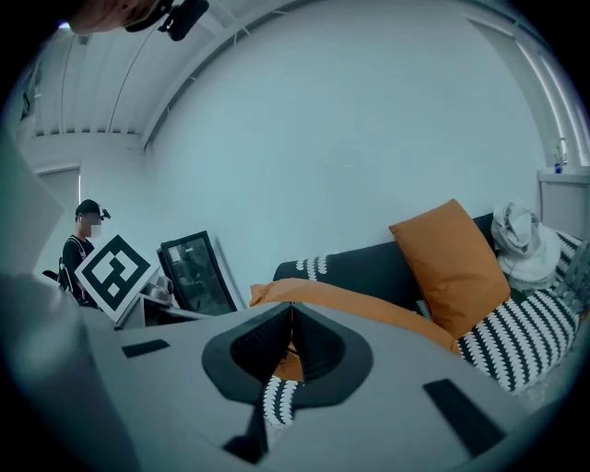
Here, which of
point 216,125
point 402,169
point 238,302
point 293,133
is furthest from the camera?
point 238,302

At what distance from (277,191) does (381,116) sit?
69.8 centimetres

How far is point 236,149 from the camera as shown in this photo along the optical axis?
835 mm

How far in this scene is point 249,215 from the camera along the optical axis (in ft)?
2.986

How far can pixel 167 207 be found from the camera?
1349mm

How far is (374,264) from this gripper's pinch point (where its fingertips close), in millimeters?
659

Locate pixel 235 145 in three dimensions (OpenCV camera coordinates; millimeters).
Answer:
(-407, -621, 830)

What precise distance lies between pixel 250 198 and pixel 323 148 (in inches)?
21.20

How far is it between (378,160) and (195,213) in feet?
4.741

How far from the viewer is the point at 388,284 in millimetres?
563

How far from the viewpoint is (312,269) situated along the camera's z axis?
757 mm

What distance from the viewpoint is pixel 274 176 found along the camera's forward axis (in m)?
0.787

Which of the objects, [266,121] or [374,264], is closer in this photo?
[374,264]

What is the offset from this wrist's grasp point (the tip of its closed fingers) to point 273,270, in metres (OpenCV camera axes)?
(-0.137, 0.199, 0.838)

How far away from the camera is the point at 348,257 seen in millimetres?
694

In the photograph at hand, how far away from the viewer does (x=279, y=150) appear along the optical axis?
737 millimetres

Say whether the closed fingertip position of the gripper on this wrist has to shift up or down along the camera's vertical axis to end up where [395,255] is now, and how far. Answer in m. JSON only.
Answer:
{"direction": "down", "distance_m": 0.050}

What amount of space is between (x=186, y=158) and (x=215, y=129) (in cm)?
45.8

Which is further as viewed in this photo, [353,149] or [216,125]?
[216,125]

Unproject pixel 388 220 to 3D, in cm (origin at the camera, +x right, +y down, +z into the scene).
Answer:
(47.5, -6.8, 62.0)

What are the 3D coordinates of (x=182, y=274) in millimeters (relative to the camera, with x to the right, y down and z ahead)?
(-876, 312, 896)

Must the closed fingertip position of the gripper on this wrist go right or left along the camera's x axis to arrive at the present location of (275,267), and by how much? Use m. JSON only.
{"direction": "left", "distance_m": 0.122}

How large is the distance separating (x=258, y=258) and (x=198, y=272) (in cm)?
53.1

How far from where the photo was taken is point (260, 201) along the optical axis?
856mm

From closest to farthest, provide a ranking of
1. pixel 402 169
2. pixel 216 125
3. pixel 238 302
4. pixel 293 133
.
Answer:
pixel 402 169, pixel 293 133, pixel 216 125, pixel 238 302

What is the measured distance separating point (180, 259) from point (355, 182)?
4.271ft

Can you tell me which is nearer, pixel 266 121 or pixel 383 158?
pixel 383 158
